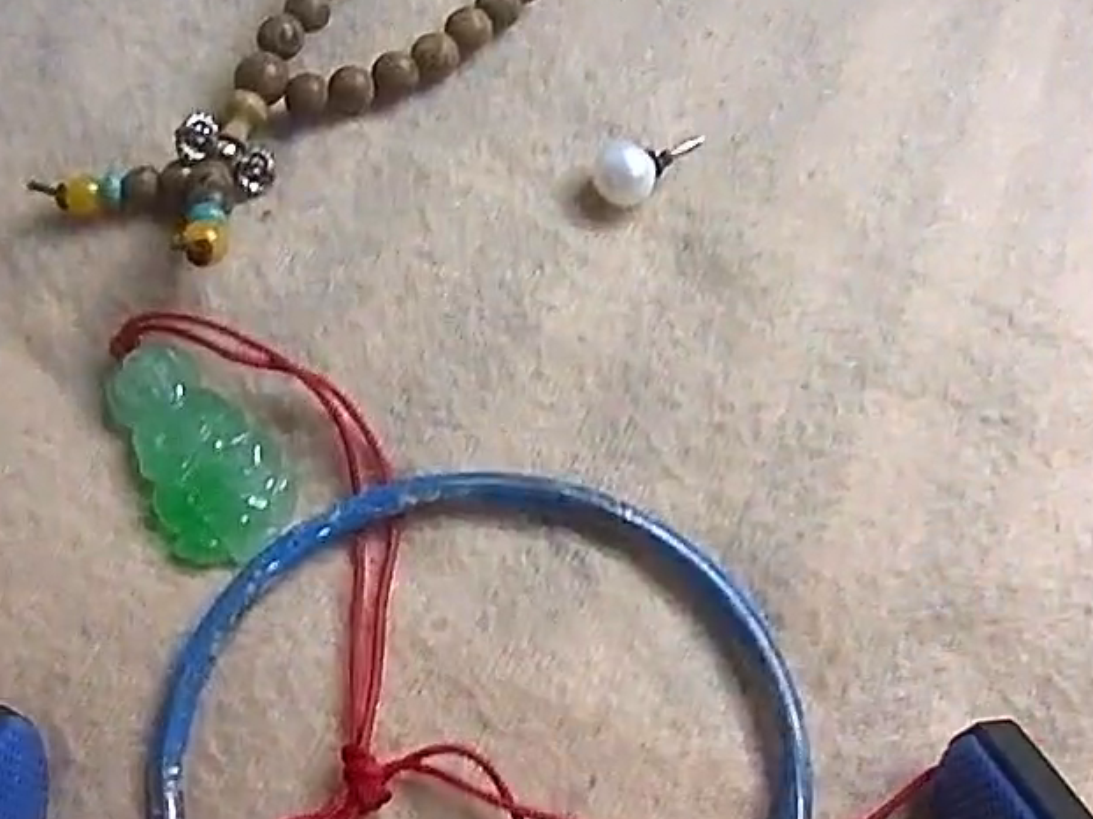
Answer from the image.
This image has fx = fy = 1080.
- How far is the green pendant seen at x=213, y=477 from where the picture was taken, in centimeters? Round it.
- ~12 cm
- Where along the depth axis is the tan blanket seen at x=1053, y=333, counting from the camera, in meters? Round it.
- ~0.13 m
